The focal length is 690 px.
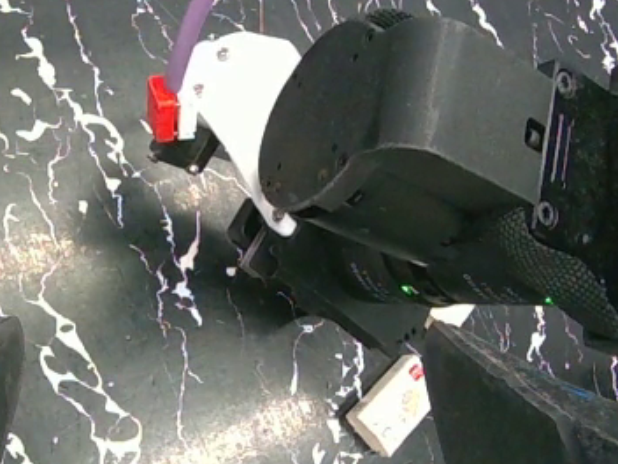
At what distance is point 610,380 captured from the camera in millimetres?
502

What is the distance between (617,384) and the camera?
1.654ft

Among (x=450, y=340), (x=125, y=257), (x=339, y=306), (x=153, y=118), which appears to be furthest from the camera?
(x=125, y=257)

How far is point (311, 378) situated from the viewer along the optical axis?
40.4cm

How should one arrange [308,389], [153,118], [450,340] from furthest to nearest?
[308,389] → [153,118] → [450,340]

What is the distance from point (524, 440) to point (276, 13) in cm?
37.7

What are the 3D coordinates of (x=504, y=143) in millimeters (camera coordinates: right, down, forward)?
(48, -22, 176)

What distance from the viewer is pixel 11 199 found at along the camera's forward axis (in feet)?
1.141

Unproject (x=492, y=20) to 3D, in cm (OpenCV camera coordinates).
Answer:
(12.9, -15.1, 51.1)

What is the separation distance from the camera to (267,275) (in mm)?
289

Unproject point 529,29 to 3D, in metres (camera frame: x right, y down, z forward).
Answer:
(0.159, -0.148, 0.525)

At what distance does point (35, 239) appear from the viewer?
35.0cm

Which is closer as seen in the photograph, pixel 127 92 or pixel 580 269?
pixel 580 269

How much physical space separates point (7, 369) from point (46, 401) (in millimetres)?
223

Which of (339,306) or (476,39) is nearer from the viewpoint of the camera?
(476,39)

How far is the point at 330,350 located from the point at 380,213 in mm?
238

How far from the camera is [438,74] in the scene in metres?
0.166

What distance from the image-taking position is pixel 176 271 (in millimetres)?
380

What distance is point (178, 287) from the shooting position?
37.9 cm

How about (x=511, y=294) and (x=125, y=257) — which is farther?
(x=125, y=257)

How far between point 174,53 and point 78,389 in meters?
0.193

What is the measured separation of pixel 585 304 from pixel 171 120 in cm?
15.0

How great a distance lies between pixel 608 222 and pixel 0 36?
1.033 ft
